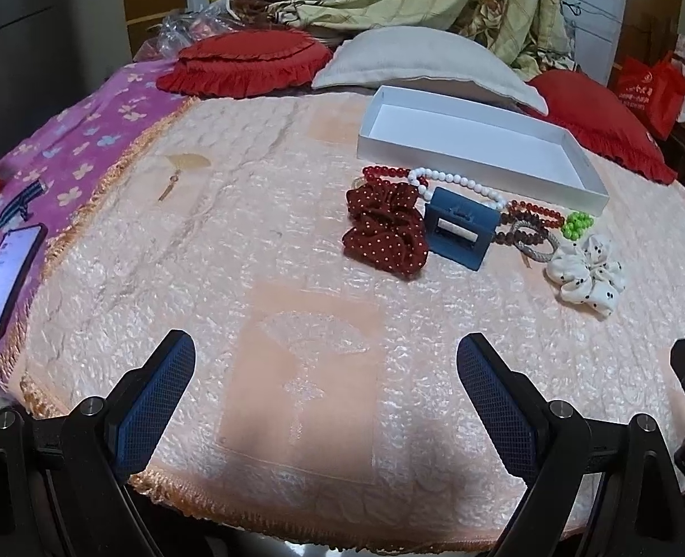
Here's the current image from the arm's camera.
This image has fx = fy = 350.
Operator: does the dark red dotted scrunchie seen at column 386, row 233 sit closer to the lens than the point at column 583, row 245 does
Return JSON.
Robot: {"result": true}
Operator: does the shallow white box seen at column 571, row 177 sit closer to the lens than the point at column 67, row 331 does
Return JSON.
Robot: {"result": false}
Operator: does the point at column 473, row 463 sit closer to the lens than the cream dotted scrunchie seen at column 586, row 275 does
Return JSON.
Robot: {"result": true}
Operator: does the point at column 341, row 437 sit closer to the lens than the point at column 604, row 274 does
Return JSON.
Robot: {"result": true}
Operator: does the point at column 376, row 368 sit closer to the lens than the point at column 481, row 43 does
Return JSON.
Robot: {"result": true}
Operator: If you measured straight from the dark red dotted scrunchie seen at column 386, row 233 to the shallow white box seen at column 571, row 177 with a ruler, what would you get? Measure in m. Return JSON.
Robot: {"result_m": 0.355}
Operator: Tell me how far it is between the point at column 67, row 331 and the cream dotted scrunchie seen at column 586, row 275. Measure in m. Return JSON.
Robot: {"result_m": 0.441}
